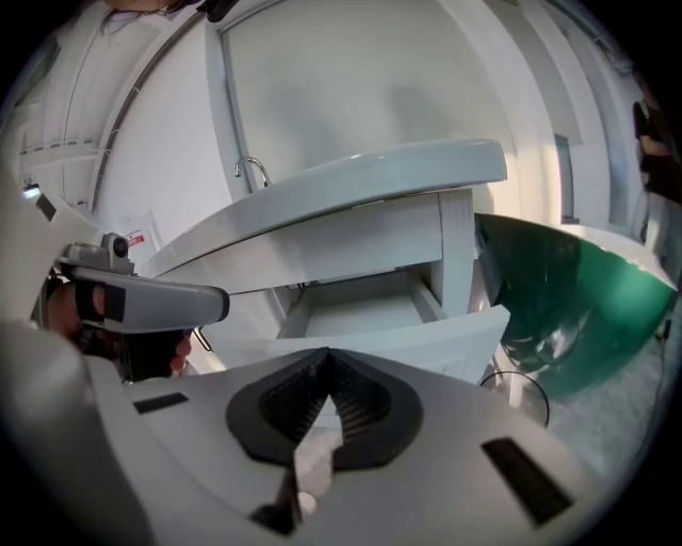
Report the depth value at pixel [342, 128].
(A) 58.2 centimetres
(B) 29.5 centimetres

(A)

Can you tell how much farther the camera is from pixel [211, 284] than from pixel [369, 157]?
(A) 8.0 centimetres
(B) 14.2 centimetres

(B)

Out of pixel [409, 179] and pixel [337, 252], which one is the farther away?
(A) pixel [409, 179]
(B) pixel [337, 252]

(B)

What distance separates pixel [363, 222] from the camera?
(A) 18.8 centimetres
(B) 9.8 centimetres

(A)

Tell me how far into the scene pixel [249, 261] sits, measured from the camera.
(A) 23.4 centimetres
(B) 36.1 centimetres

(A)

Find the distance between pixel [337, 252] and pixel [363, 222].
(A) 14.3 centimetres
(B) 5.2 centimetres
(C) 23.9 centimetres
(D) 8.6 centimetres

(B)

